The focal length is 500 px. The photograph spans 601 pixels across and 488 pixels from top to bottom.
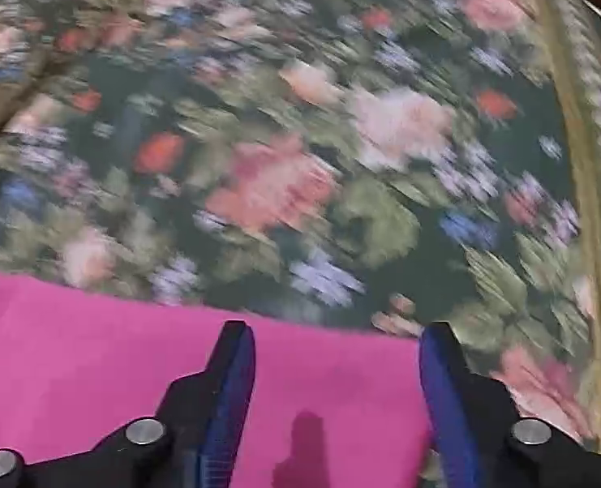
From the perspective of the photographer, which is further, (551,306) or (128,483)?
(551,306)

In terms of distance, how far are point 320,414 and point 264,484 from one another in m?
0.033

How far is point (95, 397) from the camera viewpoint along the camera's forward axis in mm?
173

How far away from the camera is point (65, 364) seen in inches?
7.30

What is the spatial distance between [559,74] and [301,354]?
0.748 ft

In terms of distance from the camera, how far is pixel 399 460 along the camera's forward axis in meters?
0.160

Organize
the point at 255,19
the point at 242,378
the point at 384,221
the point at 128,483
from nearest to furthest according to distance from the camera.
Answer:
the point at 128,483
the point at 242,378
the point at 384,221
the point at 255,19

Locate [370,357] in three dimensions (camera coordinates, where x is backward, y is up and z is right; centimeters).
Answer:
(-18.5, -4.3, 2.6)

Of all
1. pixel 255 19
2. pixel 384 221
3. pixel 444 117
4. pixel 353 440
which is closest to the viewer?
pixel 353 440

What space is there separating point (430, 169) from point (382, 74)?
74 millimetres

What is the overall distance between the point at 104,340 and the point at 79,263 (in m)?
0.084

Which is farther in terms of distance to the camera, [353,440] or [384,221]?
[384,221]

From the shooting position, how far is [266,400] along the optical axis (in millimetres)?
177

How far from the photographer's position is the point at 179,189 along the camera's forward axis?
26.1cm

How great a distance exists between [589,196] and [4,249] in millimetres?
325

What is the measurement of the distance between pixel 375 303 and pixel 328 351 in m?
0.033

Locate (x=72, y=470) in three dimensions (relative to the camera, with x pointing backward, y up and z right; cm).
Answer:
(-7.2, -3.8, -3.9)

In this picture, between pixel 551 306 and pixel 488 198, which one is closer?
pixel 551 306

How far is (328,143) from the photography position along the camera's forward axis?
0.846ft

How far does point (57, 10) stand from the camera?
20.74 inches

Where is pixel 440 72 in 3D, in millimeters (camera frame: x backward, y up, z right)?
(-281, 103, 84)

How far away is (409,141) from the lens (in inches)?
10.01

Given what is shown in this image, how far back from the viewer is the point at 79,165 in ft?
0.949
